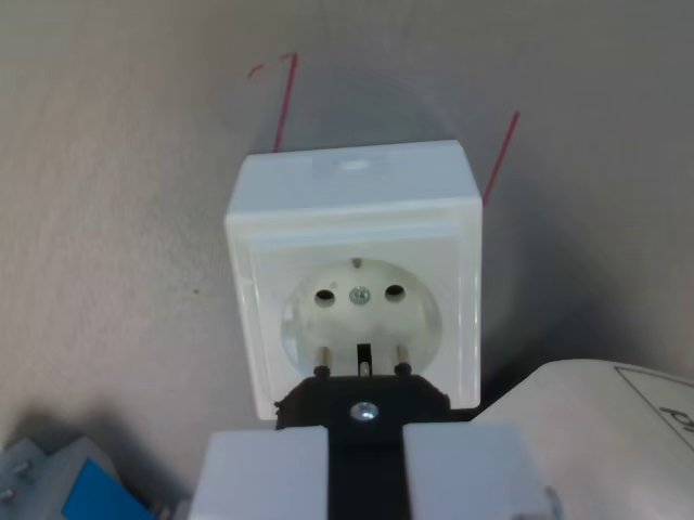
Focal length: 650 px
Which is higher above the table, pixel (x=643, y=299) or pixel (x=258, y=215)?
pixel (x=258, y=215)

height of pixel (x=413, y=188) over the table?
roughly 3.8 cm

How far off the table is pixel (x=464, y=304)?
roughly 5.0 cm

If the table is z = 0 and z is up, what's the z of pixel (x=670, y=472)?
roughly 2.0 cm

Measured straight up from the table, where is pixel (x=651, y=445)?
roughly 2.2 cm

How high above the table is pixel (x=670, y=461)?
roughly 2.2 cm

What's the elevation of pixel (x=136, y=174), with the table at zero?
roughly 0.0 cm

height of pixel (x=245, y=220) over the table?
roughly 4.7 cm

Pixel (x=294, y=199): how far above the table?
roughly 3.8 cm

